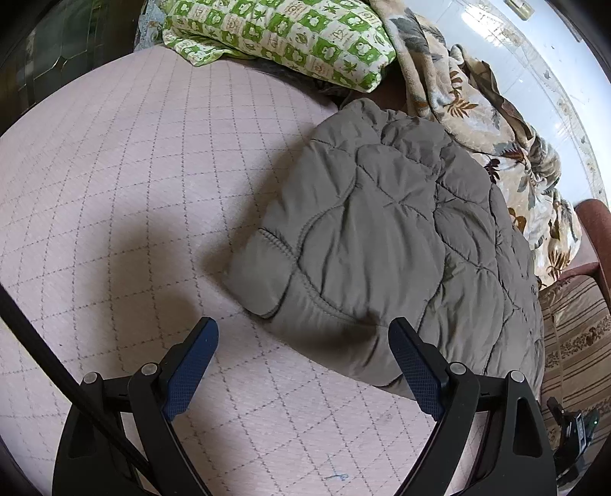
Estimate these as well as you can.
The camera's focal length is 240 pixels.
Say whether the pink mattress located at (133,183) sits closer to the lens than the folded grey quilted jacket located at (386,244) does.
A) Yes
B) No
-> B) No
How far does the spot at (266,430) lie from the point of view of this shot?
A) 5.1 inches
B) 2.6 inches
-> A) 5.1 inches
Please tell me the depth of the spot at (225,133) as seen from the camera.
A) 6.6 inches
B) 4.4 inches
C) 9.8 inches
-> C) 9.8 inches
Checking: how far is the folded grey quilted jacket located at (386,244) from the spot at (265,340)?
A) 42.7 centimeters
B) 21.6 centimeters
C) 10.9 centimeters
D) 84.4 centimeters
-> C) 10.9 centimeters
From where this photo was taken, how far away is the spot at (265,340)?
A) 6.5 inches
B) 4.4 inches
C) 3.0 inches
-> A) 6.5 inches
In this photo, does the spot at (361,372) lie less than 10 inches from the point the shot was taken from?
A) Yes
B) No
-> A) Yes
